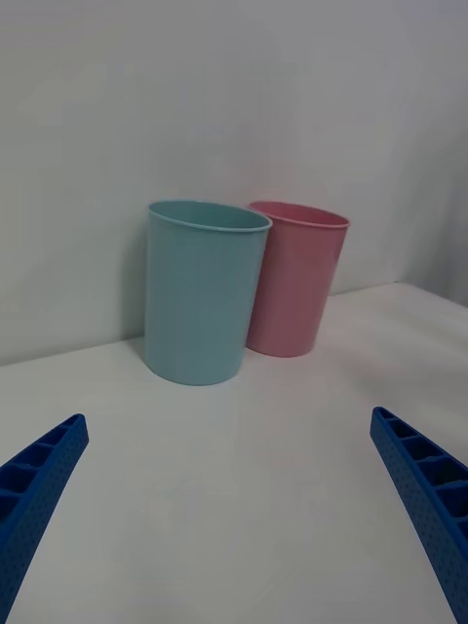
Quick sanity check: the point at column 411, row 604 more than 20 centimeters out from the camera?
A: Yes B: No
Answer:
A
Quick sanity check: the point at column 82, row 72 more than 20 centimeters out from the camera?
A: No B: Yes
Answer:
B
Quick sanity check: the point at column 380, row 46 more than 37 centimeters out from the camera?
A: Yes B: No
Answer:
A
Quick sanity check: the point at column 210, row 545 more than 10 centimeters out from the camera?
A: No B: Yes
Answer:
B
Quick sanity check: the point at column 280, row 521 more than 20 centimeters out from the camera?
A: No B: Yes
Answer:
B
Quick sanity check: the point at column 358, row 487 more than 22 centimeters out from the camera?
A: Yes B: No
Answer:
A
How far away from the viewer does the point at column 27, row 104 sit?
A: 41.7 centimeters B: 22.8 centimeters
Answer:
A
